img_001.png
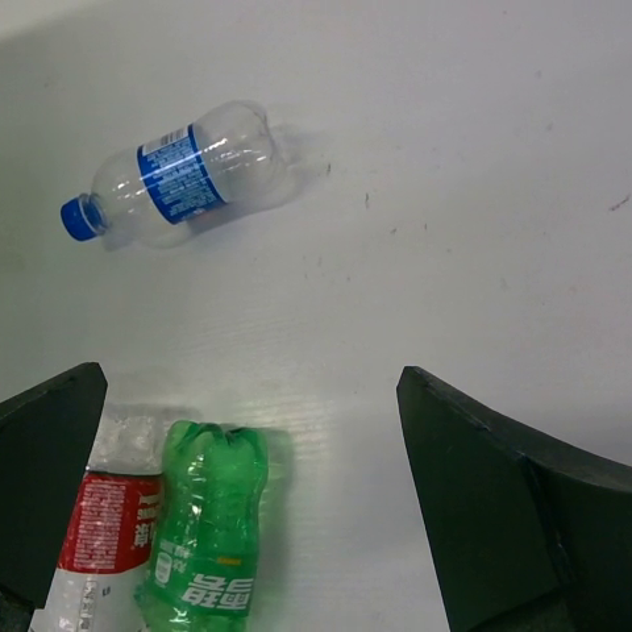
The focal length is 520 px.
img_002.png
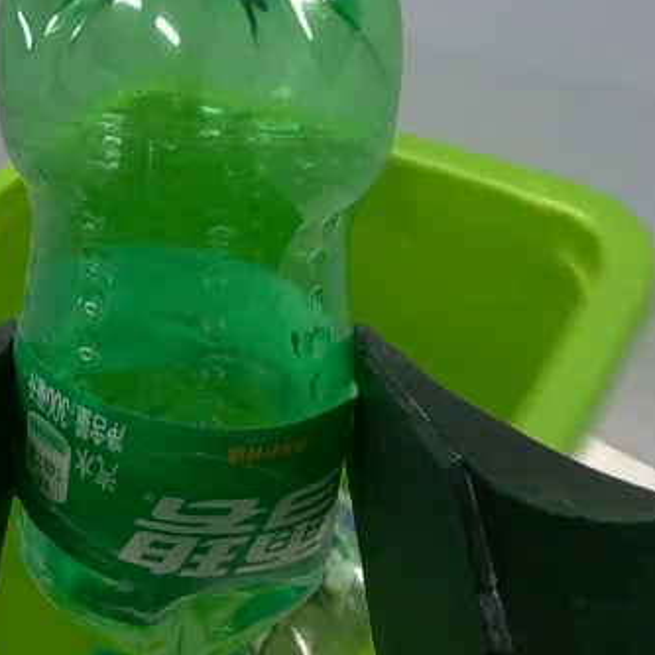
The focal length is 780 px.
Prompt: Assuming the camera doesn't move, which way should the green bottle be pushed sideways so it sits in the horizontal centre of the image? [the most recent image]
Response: Right

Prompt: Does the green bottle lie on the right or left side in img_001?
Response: Left

